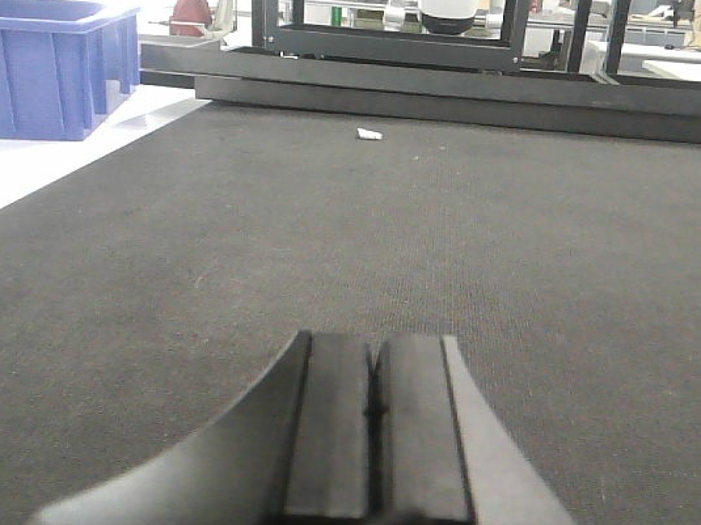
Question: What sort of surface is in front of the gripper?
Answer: A flat, dark grey mat

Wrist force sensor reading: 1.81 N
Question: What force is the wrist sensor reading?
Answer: The wrist sensor is reading 1.81 N.

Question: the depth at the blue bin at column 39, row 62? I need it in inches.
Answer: 31.9

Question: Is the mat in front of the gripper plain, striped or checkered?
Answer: Plain

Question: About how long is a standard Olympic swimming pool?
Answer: An Olympic swimming pool is 50 metres long.

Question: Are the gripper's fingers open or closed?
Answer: Closed, or very nearly

